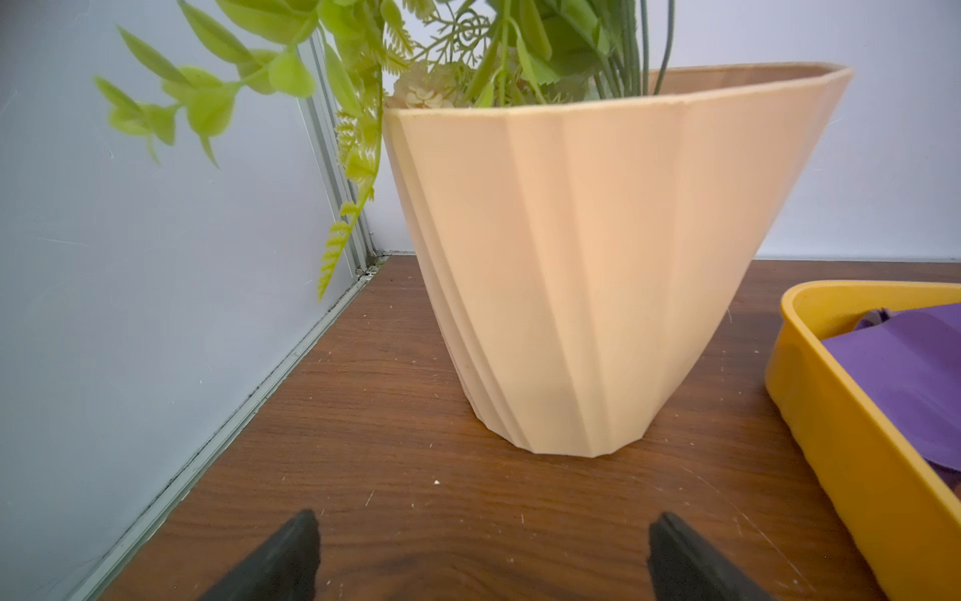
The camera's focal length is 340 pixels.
**Question:** What is the lateral distance, with direction, from the gripper tips to the yellow box near [832, 416]? (in inches)
**Answer:** right by 7.2 inches

**Question:** Along the approach axis, how far is the yellow box near [832, 416] ahead of the jaws? (in inches)
**Answer:** 2.7 inches

